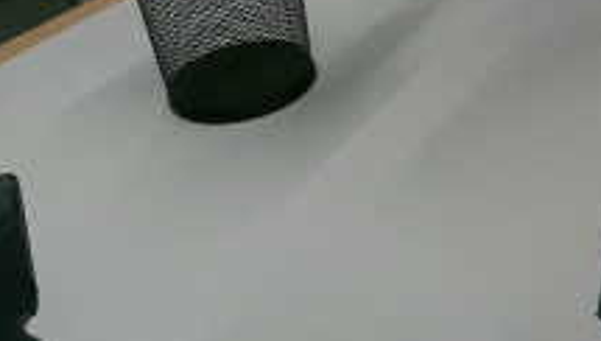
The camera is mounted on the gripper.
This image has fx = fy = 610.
- Which is closer to where the photo was taken from, the point at 18,29 or the point at 177,311?
- The point at 177,311.
- how far away is the point at 149,289 from the camera in this shot
I need it in centimetres. Write numbers in words.
- Twenty-two centimetres.
- If I'm looking through this camera, how far away is the point at 266,129 (centimetres)? Write numbers in words.
- Thirty centimetres.
- Give an estimate of the distance between the point at 510,110 and the point at 149,289. I need it in centimetres. Write numbers in words.
- Eighteen centimetres.
- Which is nearer in depth, the point at 484,82 or the point at 431,264?
- The point at 431,264.
- Measure how far the point at 484,82 and the point at 177,311 are from each other. I need it in centimetres. Write numbers in words.
- Nineteen centimetres.
- How long would a straight line from the point at 18,29 to the point at 266,129 be (centimetres)? Write numbers in words.
- One hundred seventy-two centimetres.
- Depth estimate for the point at 510,110, please. I need it in centimetres. Write numbers in words.
- Twenty-eight centimetres.
